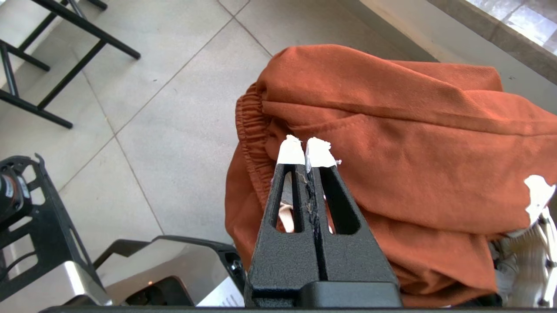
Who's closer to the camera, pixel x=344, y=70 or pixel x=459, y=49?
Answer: Pixel x=344, y=70
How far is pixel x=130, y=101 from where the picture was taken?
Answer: About 1.043 m
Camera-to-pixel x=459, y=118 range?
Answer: About 0.193 m
